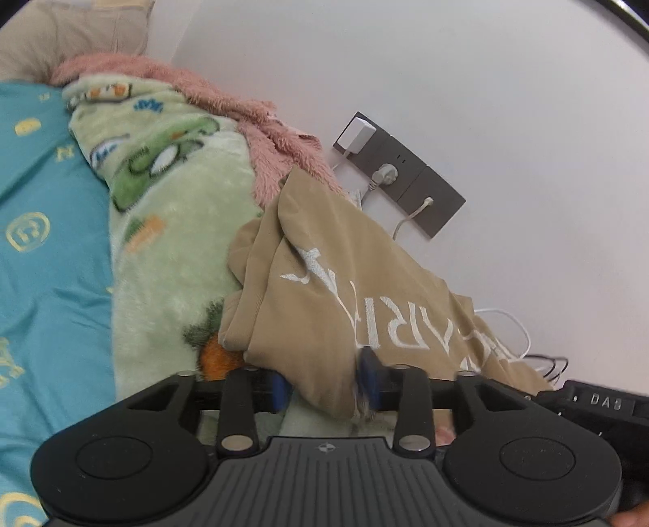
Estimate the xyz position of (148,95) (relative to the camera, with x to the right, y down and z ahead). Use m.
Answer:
(-0.362, -0.383, 0.449)

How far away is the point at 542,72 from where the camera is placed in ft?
0.97

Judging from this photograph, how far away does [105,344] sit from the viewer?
24.7cm

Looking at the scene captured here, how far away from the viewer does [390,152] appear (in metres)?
0.48

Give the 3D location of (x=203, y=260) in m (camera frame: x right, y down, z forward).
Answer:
(-0.093, -0.017, 0.217)

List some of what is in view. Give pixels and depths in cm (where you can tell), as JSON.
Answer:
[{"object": "green cartoon blanket", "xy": [162, 223], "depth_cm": 22.8}, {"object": "blue printed sheet", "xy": [44, 243]}, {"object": "grey wall socket panel", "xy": [401, 174], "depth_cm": 47.6}]

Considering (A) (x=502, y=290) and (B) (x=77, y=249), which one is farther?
(A) (x=502, y=290)

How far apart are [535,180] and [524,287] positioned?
16.9cm

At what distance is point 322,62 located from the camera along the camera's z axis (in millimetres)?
519

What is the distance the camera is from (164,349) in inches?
7.05

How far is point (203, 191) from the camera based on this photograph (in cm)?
26.9

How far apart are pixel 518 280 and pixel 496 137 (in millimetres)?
228

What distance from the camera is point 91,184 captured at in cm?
36.9

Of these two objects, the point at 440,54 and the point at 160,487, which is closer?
the point at 160,487

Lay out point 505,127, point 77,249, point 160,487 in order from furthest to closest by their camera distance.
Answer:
point 505,127
point 77,249
point 160,487

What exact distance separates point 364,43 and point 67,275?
0.63 metres

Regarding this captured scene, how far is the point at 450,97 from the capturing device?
1.319 feet

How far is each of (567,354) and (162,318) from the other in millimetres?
551
